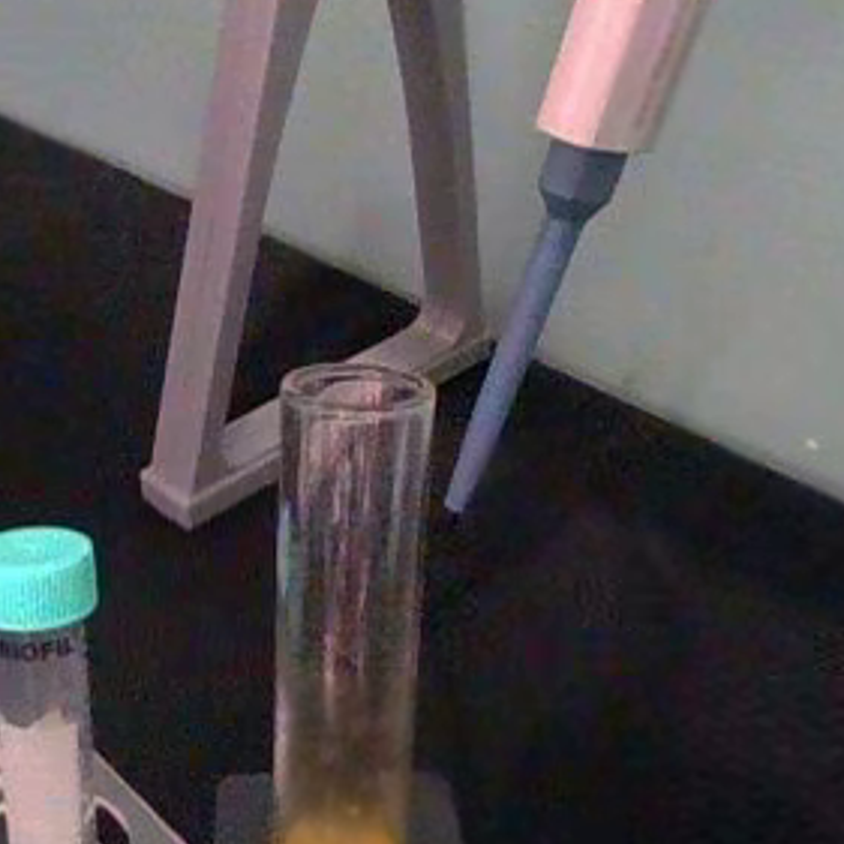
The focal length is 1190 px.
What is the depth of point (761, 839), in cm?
29.9
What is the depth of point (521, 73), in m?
0.44
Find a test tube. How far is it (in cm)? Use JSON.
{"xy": [355, 449], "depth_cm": 11.7}
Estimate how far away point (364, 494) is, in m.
0.12
